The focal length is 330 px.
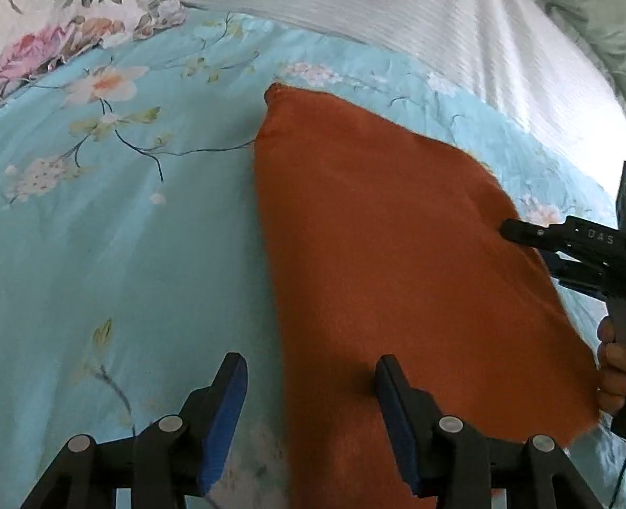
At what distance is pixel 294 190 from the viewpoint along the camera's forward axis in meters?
0.193

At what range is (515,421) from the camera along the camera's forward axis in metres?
0.141

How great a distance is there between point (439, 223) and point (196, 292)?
0.164 metres

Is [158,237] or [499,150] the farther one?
[499,150]

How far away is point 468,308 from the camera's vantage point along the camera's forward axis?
0.179 meters

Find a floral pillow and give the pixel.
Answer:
(16, 44)

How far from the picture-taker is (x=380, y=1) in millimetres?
401

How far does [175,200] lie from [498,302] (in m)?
0.222

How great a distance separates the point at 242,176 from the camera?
23.0 centimetres

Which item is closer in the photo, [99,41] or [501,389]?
[501,389]

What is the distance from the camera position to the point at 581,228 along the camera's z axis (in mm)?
178

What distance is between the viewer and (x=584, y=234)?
177mm

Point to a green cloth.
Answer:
(592, 12)

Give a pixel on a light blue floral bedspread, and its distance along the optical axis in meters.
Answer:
(80, 250), 0.154 meters

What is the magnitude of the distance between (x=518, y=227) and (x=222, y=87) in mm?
311

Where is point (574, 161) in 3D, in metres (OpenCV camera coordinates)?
(0.603, -0.229, 0.554)

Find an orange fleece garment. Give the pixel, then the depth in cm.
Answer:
[402, 282], 17.5 cm

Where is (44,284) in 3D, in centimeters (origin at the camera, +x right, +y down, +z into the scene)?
(-14.6, 1.3, 13.3)

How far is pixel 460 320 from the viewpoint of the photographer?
172 millimetres

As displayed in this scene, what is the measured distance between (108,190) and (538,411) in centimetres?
31.1
